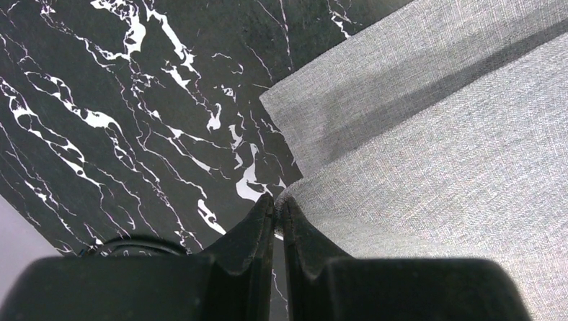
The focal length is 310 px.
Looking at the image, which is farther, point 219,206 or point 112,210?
point 112,210

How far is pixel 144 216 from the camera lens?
0.285 m

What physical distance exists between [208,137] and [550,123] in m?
0.208

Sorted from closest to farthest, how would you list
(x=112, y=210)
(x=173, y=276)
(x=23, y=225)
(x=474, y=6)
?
(x=173, y=276) < (x=474, y=6) < (x=112, y=210) < (x=23, y=225)

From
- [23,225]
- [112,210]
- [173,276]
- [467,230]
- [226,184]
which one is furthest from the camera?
[23,225]

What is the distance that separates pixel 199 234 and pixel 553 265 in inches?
10.44

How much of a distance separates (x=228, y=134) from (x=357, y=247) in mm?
121

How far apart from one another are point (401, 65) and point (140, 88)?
0.589 feet

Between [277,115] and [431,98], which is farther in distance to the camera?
[277,115]

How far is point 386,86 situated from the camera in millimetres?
183

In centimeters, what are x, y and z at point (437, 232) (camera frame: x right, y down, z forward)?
(9.9, 4.6, 19.9)

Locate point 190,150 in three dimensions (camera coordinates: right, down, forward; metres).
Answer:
(-0.072, -0.008, 0.241)

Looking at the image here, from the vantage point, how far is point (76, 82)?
0.238 metres

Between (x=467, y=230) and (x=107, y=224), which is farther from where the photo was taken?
(x=107, y=224)

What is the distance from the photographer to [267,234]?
95 millimetres

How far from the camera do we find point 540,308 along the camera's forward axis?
0.221 m

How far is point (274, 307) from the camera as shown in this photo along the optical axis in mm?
299

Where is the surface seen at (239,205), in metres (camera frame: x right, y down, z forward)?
(-0.036, 0.037, 0.254)

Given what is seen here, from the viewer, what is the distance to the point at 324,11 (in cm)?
17.8

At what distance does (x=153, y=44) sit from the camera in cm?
21.0

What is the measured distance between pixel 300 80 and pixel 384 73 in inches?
2.00

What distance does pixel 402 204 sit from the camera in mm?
192

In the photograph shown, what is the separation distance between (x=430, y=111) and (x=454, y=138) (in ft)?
0.074
